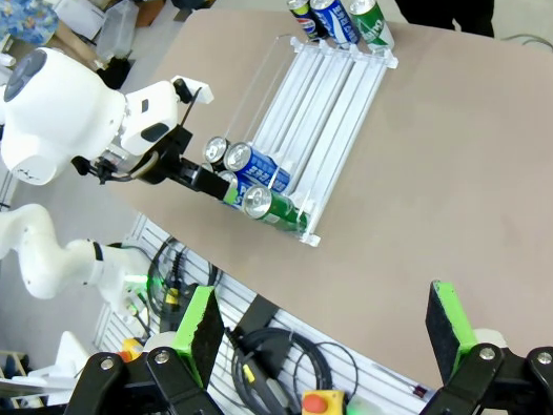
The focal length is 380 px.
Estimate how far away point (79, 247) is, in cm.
78.5
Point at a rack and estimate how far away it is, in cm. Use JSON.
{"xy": [309, 109], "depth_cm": 74.4}
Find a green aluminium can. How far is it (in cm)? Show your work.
Pixel: (265, 205)
Opposite edges: (269, 223), (283, 196)
Span in pixels = √((283 − 269)² + (223 − 196)²) = 30 px
Real span ≈ 4.6 cm
Distance = focal length × real span / span in pixels = 380 × 4.6 / 30 = 58.3 cm
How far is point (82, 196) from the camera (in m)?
2.496
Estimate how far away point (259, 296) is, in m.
0.817
